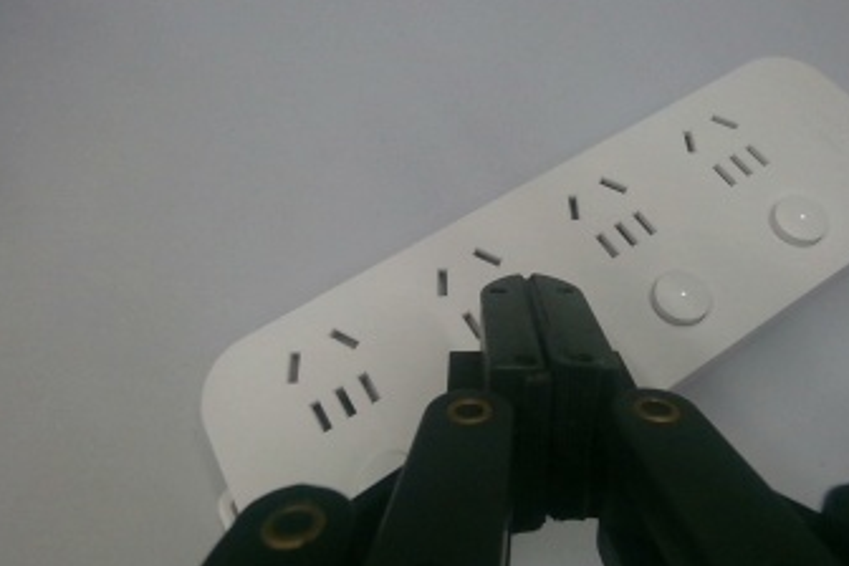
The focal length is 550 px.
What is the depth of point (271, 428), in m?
0.13
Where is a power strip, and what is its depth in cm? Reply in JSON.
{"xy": [718, 208], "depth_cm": 14.9}
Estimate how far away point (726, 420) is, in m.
0.16
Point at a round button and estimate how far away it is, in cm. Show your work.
Location: (680, 296)
Edges: (661, 279), (701, 318)
Size in the image = sqrt((701 - 661)^2 + (318 - 279)^2) = 56 px
Real size ≈ 1.3 cm
Depth = focal length * real size / size in the image = 550 * 1.3 / 56 = 12.8 cm
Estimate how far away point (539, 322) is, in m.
0.09
